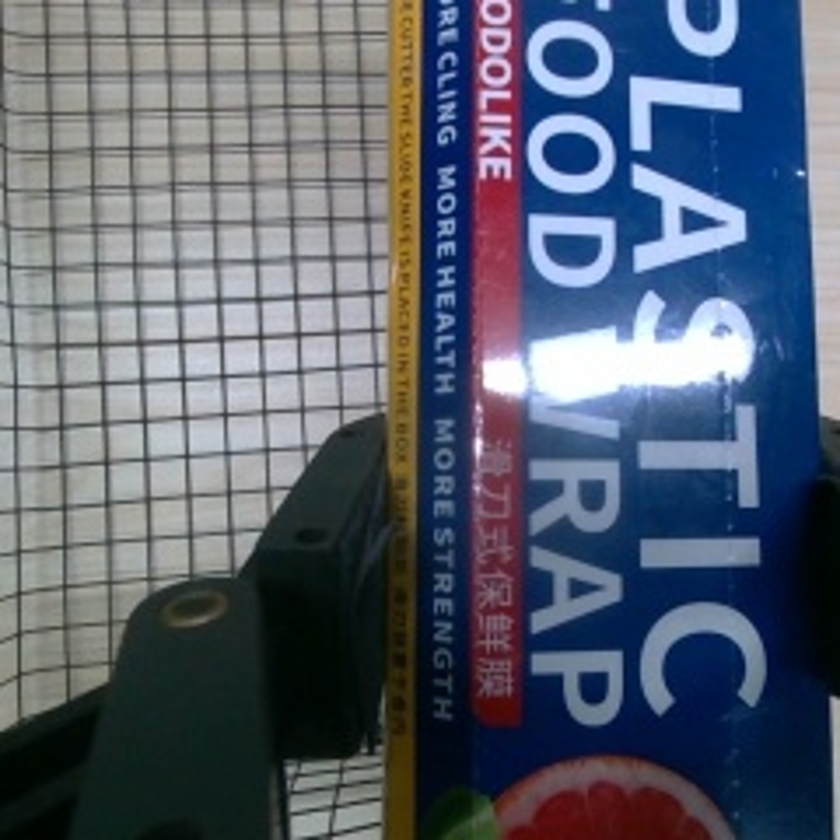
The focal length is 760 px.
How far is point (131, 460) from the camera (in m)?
0.249
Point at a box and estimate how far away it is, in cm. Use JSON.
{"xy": [607, 705], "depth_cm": 7.6}
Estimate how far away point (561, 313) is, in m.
0.082
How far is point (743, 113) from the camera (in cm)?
9.0
